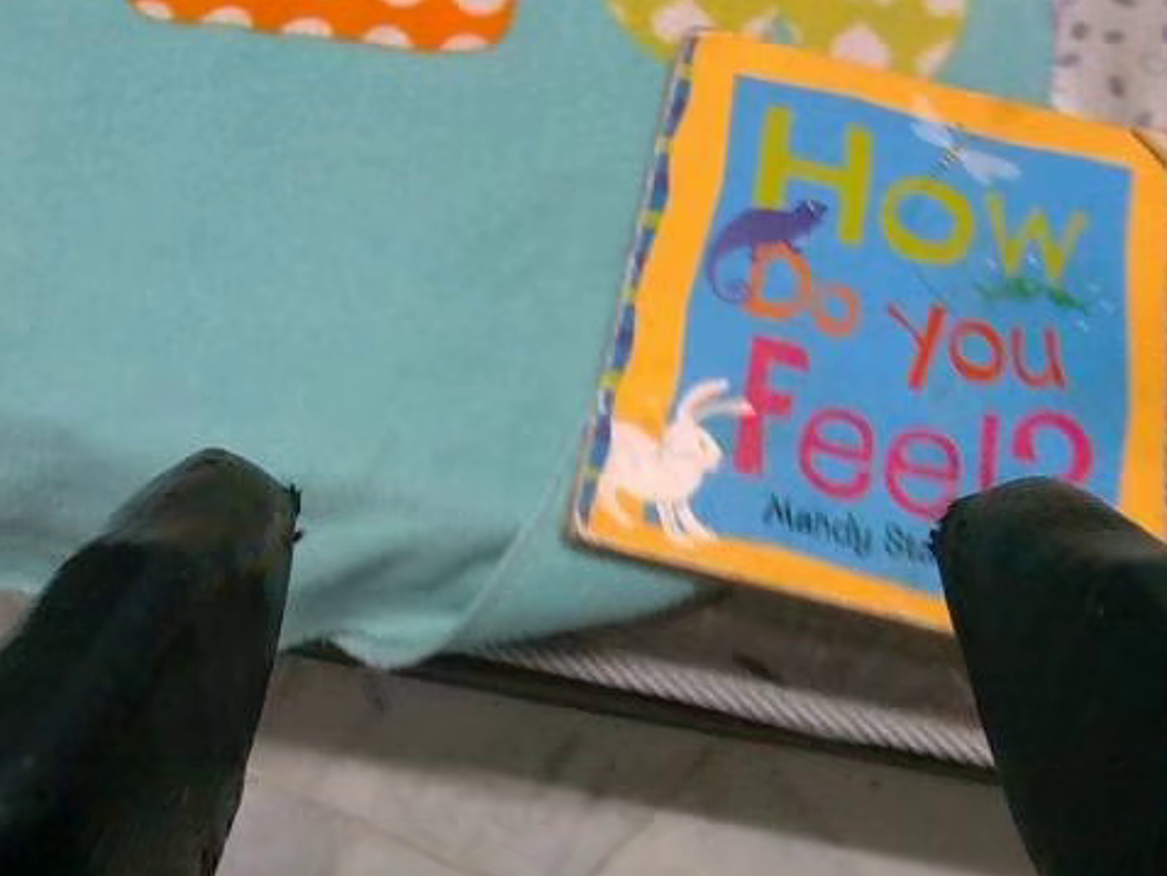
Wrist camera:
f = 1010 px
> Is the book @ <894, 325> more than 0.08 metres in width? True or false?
True
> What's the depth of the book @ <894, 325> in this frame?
~26.4 centimetres
